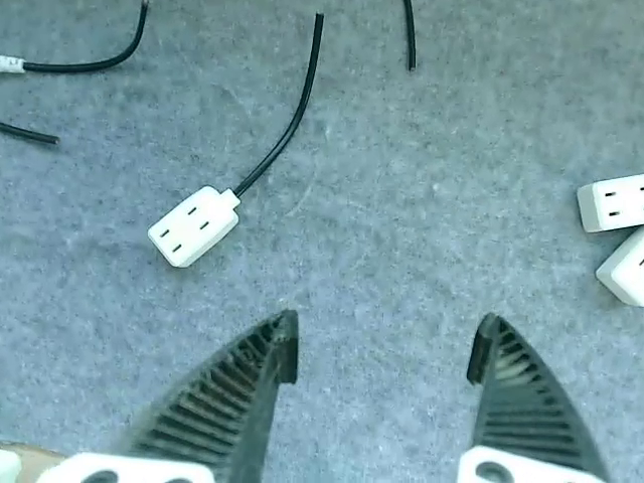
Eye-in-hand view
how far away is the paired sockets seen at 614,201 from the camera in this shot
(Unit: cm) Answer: Close to 27.5 cm.
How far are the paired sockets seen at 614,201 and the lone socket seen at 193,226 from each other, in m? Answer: Straight line: 0.257 m.
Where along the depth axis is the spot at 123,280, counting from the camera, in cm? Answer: Somewhere near 29.9 cm.
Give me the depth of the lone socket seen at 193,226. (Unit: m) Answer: Looks like 0.281 m.
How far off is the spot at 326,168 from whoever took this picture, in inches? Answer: Roughly 11.8 in from the viewpoint.
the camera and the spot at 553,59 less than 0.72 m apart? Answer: yes
